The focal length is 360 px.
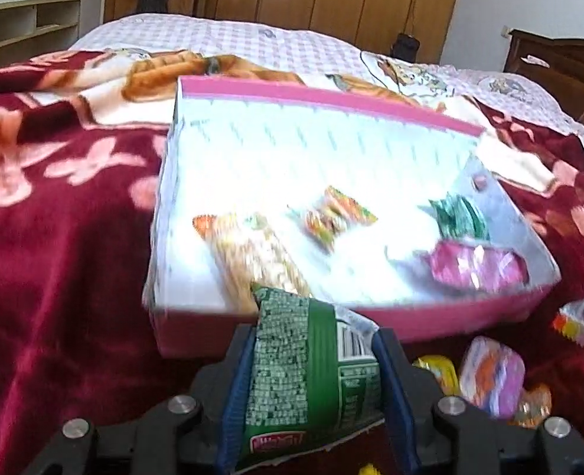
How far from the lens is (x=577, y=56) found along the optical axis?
1.29m

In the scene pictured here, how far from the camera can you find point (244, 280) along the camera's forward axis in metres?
0.20

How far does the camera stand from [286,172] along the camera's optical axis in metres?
0.31

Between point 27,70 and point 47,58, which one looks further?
point 47,58

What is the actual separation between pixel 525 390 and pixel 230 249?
232 millimetres

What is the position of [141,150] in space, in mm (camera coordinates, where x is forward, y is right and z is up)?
(319, -145, 83)

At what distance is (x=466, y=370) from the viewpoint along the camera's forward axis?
0.21 metres

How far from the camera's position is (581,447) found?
49mm

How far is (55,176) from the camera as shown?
272 mm

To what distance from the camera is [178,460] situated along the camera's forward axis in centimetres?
6.3

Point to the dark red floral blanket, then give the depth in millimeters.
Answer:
(3,253), 185 millimeters

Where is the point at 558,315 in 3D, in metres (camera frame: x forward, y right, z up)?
(0.141, 0.132, -0.039)

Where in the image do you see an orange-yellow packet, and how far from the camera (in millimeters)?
[257, 256], 216 millimeters

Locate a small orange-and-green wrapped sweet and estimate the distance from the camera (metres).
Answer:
(333,217), 0.256 metres

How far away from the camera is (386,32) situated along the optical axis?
256.7cm

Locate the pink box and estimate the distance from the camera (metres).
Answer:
(445, 315), 0.196 metres

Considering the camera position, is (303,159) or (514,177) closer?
(303,159)

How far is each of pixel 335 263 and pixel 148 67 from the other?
1.573ft

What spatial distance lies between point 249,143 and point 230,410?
23.5cm

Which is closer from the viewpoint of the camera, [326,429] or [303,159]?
[326,429]

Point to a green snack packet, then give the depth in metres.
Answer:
(310, 371), 0.101 metres

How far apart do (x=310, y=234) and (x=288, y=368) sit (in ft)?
0.52

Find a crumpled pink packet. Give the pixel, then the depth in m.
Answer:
(475, 264), 0.196 m
